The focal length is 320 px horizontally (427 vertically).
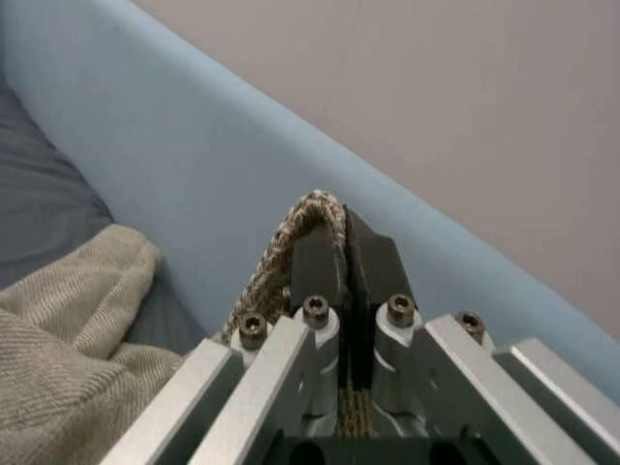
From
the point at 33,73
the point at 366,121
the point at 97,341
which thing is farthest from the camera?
the point at 33,73

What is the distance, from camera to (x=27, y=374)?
13.04 inches

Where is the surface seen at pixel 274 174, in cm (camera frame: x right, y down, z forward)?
(-6.1, -8.3, 59.3)

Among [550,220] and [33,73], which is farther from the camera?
[33,73]

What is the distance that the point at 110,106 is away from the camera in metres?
0.779

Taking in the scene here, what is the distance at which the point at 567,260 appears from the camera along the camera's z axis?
498 mm

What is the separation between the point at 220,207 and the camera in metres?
0.653

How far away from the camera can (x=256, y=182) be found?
2.003 feet

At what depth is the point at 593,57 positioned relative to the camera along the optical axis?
1.546 ft

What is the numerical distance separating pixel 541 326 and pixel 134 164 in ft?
2.737

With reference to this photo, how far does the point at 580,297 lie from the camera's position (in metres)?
0.494

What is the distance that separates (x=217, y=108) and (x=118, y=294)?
0.327m

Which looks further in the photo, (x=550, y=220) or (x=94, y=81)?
(x=94, y=81)

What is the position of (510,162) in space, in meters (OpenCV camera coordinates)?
(0.346, -0.091, 0.530)

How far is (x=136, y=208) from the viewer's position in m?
0.752

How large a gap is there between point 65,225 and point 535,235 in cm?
87.1

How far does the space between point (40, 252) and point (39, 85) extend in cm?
58.1

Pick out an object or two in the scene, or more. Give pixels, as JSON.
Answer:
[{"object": "beige garment", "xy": [310, 206]}]
